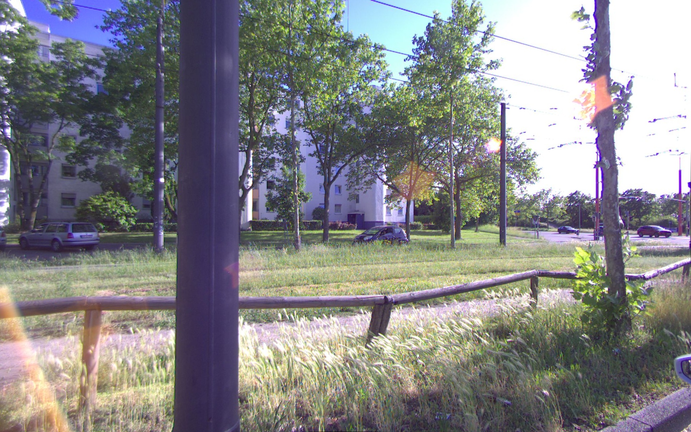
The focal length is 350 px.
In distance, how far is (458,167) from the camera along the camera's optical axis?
37.9 metres

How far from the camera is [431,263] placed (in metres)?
10.8

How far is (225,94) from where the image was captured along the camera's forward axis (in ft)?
6.28

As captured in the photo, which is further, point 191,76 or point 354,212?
point 354,212

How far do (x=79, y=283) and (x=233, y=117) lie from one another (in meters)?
7.72

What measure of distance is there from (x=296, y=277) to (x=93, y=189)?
122ft

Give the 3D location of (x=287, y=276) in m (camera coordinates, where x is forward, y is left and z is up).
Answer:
(8.37, 1.44, -1.31)

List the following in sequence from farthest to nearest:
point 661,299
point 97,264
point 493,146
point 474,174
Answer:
point 474,174 → point 493,146 → point 97,264 → point 661,299

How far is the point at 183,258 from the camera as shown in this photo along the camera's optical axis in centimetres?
1058

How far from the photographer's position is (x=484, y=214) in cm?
6641

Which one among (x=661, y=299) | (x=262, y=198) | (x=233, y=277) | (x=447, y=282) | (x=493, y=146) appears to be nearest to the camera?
(x=661, y=299)

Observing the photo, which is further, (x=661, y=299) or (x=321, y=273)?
(x=321, y=273)

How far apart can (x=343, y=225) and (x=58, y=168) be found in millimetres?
31026

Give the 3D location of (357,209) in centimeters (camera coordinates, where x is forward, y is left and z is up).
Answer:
(5205, -133, 128)

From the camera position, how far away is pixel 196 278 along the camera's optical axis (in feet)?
24.8

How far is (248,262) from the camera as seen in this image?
435 inches

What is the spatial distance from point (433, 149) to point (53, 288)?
27.7 meters

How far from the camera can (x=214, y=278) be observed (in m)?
7.72

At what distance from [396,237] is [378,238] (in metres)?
0.90

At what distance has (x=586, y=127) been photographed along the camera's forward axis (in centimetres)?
451

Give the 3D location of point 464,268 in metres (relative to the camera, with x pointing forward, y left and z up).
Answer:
(10.47, -3.42, -1.40)

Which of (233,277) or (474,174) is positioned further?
(474,174)

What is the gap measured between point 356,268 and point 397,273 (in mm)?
1091
